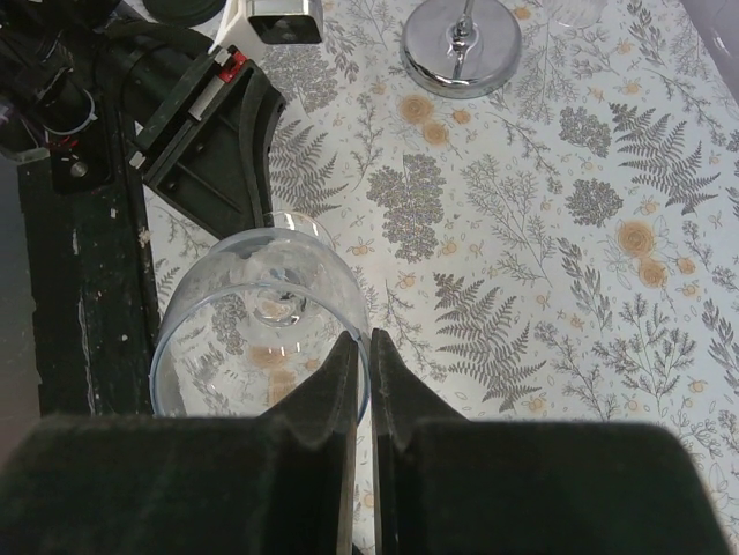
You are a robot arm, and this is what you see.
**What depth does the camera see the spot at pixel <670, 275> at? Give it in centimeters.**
~47.9 cm

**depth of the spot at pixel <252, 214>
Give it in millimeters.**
~294 mm

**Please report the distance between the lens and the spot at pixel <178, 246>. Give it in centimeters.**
~50.7 cm

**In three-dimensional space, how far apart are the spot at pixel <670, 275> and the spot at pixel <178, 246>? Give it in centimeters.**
~53.7 cm

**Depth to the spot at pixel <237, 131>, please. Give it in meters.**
~0.282 m

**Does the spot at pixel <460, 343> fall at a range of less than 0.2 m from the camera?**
nope

